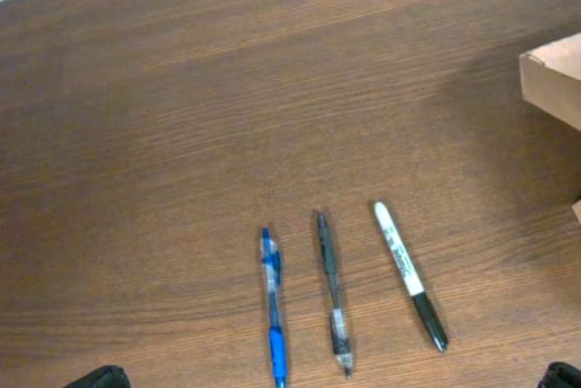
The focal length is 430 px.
- What sideways direction in this view does the white marker at [425, 310] need to be moved for it to be in line with the gripper?
- left
- If the gripper moves 12 inches straight forward, do its fingertips undershoot the position level with the white marker at [425, 310]? Answer yes or no.
- no
